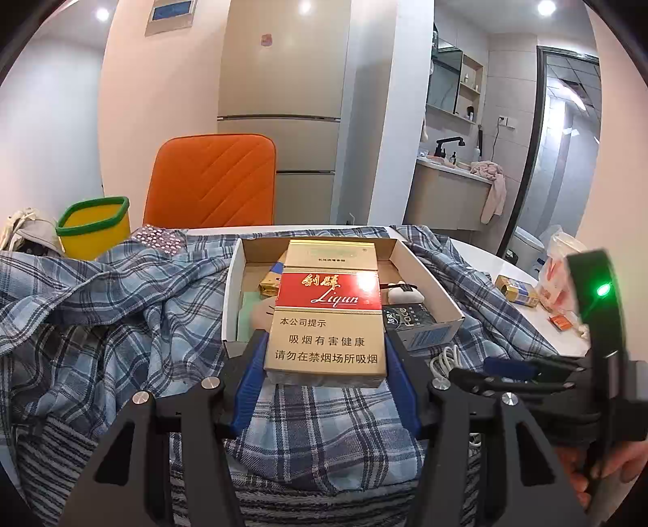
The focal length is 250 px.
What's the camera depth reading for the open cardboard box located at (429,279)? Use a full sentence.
From the viewpoint of this photo, the open cardboard box located at (429,279) is 12 in away.

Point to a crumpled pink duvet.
I don't see a crumpled pink duvet.

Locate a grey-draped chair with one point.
I can't tell, because I don't see any grey-draped chair.

